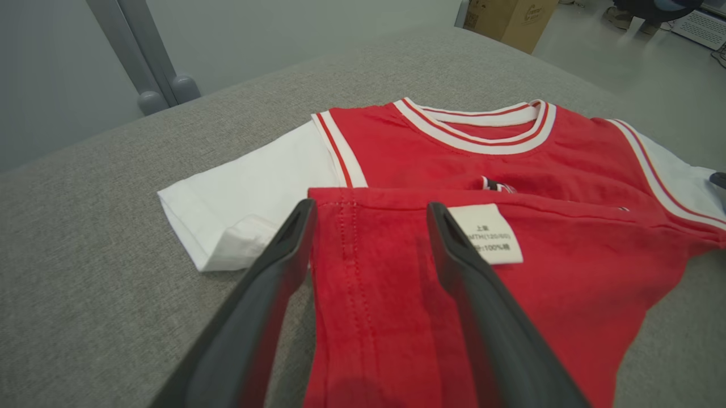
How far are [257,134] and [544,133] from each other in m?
0.240

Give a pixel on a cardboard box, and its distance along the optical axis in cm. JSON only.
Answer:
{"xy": [510, 17], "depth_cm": 91.2}

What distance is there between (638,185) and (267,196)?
0.922 feet

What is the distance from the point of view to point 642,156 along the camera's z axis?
223mm

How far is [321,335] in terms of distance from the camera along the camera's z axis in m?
0.100

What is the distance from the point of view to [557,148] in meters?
0.228

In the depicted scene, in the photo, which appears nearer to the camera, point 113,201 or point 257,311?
point 257,311

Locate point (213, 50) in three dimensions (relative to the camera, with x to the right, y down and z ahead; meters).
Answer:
(-0.267, -0.264, 0.497)

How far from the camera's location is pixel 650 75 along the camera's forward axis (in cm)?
134.8

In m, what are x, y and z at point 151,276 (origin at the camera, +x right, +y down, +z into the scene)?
(-0.105, 0.041, 0.137)

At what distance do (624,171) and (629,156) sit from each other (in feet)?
0.060

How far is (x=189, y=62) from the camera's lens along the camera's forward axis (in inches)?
19.01

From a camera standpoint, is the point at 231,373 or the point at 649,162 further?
the point at 649,162

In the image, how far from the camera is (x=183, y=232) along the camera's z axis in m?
0.152

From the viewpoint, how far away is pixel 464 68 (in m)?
0.321

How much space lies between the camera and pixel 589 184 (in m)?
0.192

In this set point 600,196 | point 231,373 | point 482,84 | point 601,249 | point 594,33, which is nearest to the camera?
point 231,373

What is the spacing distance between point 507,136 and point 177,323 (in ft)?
0.841
